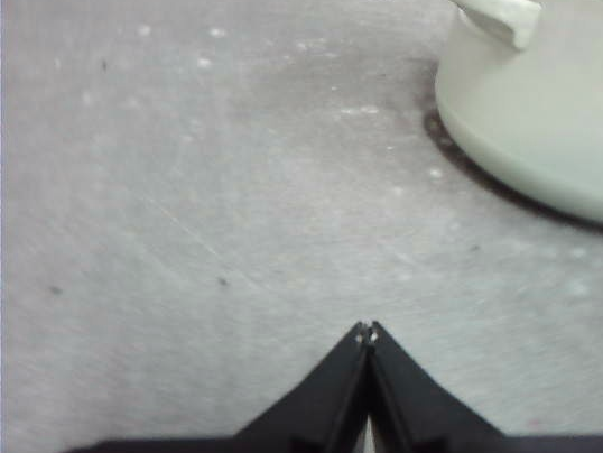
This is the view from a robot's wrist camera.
[request] Before grasping the pot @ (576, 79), should you move the gripper right?
(1) Yes
(2) No
[reply] 1
[request] how far do I still have to push forward to be even with the pot
(1) 168 mm
(2) 88 mm
[reply] 1
[request] In the wrist camera's image, what's the vertical gap between the pot and the gripper's pointing direction?
(1) 55 mm up
(2) 55 mm down
[reply] 1
